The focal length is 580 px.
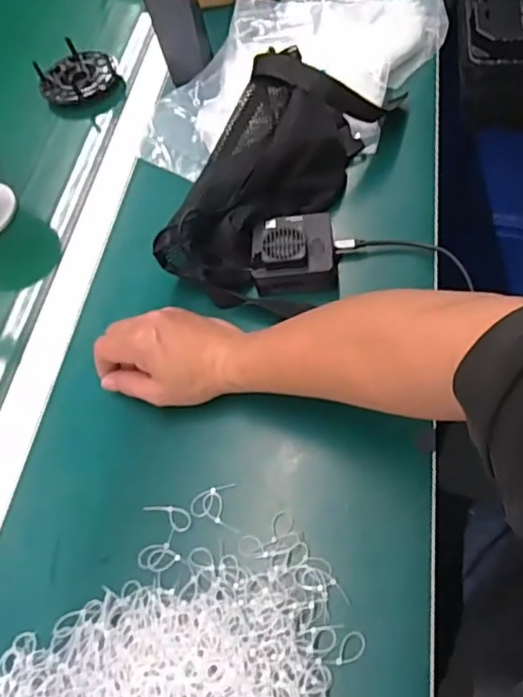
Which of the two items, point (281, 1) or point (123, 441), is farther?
point (281, 1)

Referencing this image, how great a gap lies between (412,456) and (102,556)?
25.4 cm

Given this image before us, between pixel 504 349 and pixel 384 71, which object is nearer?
pixel 504 349

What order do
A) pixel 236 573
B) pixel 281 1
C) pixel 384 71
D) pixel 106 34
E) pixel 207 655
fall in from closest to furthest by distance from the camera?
pixel 207 655 < pixel 236 573 < pixel 384 71 < pixel 281 1 < pixel 106 34

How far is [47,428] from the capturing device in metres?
0.53

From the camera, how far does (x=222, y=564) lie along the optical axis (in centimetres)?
44.1

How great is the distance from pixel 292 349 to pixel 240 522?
0.14 metres

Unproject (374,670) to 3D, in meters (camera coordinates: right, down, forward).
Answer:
(0.077, 0.219, 0.389)

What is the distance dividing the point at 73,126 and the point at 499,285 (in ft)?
2.73

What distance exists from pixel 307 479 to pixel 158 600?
0.455ft

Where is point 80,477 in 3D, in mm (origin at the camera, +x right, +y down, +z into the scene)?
(-150, 108, 504)

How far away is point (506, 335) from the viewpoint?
27.5cm

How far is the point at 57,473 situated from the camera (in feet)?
1.67

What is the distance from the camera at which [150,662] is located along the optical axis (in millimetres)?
400

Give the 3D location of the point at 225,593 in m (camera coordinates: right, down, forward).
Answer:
(-0.025, 0.177, 0.425)

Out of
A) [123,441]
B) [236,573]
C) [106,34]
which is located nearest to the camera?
[236,573]

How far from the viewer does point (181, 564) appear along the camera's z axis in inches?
17.66

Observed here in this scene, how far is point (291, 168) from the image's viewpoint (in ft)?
1.87

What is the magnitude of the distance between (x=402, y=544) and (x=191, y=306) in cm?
29.0

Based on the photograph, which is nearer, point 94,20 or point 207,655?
point 207,655

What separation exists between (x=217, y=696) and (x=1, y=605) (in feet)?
0.61

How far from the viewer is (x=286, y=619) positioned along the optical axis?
0.41 metres

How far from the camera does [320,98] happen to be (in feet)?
1.89
